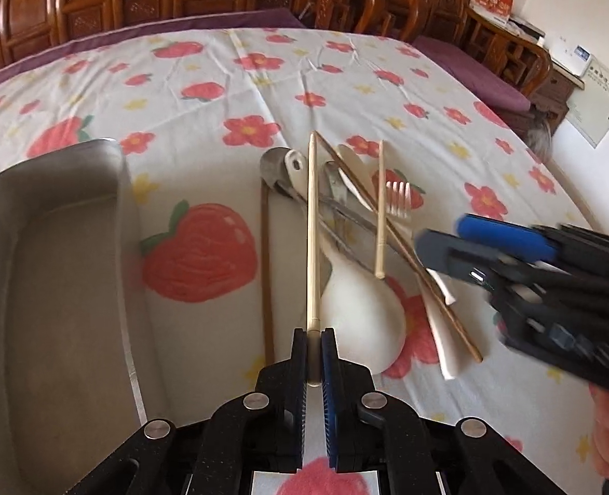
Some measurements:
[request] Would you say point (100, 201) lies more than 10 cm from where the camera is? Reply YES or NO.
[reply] YES
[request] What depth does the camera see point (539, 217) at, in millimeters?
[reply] 295
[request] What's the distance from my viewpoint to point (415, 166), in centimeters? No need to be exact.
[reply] 29
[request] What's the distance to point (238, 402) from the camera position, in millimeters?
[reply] 75
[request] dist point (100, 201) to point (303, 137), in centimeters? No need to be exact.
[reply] 19
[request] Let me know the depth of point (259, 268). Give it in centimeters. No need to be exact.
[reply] 20
